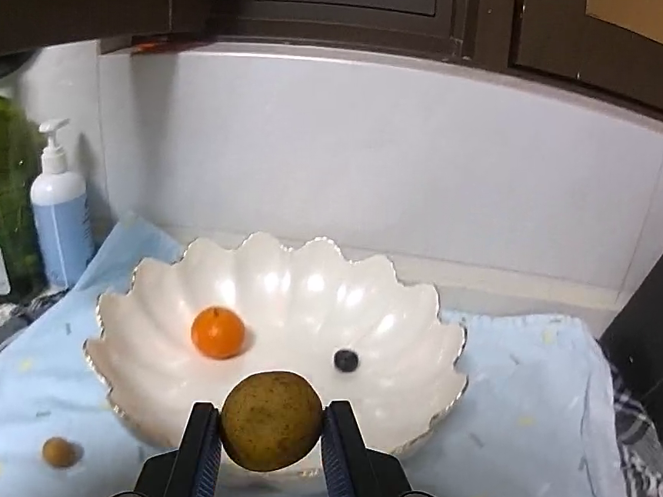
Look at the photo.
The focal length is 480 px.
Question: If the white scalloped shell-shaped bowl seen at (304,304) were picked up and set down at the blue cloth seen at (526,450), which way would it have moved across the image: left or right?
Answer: right

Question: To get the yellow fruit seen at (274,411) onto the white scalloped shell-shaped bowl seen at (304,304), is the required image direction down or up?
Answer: up

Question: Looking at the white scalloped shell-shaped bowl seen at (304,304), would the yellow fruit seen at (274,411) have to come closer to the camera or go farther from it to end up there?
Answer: farther

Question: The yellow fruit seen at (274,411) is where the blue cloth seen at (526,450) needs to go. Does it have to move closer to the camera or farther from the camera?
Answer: closer

